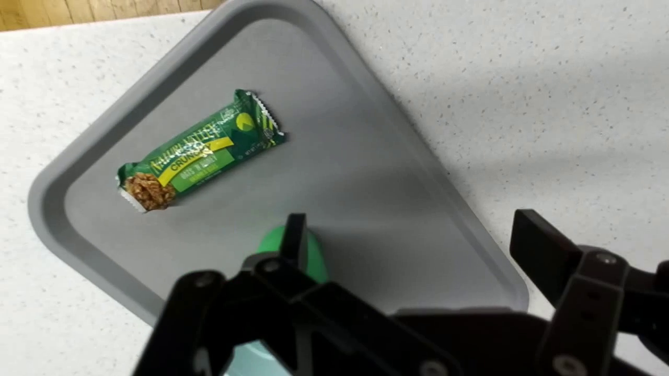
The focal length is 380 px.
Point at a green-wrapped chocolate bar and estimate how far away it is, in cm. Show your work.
Position in the image: (238, 132)
Edges: (131, 202), (267, 111)
Apparent span = √((267 - 131)² + (202 - 111)²) = 164 px
Real span ≈ 13.1 cm
Distance = focal length × real span / apparent span = 380 × 13.1 / 164 = 30.4 cm
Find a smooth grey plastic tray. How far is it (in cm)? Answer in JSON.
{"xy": [356, 174], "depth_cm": 33.7}
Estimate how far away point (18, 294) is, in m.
0.352
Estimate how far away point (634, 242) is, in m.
0.387
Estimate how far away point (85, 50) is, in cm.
28.8
